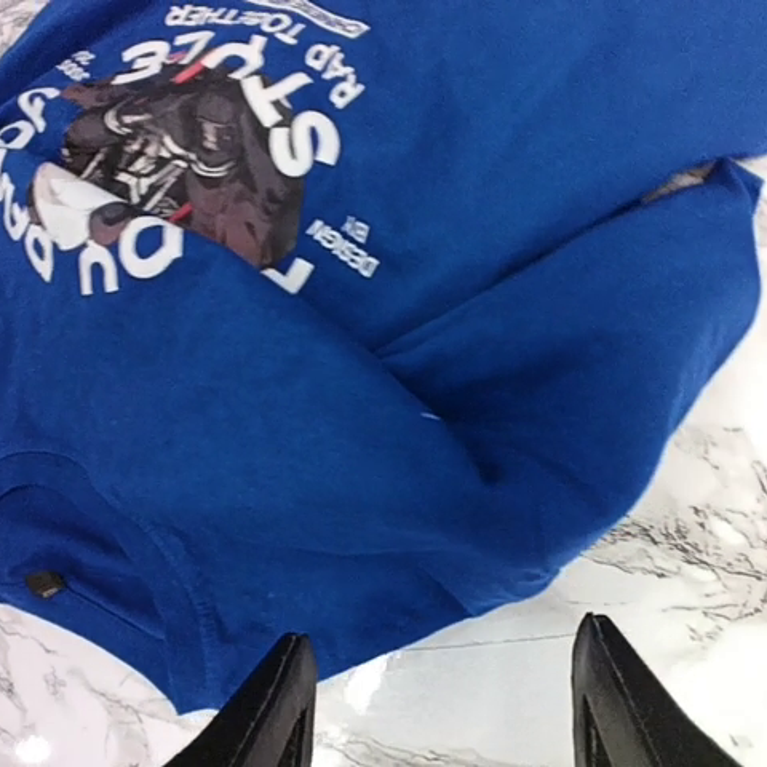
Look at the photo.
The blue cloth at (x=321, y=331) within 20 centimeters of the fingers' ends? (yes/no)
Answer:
yes
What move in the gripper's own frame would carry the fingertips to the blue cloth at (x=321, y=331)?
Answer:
3.2 centimeters left / 2.9 centimeters up / 9.2 centimeters forward
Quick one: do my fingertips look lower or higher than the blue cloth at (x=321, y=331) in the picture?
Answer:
lower
